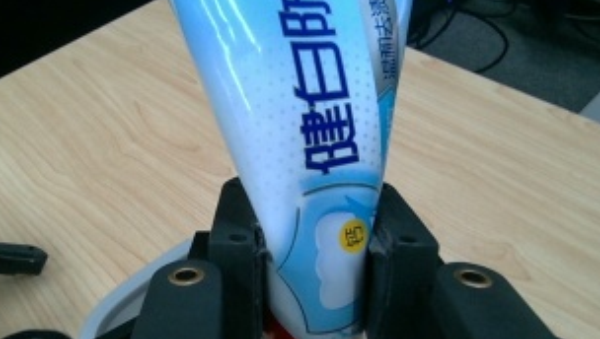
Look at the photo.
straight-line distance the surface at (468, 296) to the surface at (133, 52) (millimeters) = 462
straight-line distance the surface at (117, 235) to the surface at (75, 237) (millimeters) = 31
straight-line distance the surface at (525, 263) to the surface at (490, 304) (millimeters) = 251
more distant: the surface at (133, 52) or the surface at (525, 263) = surface at (133, 52)
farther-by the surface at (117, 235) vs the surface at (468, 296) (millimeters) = 234
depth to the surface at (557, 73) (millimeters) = 1439
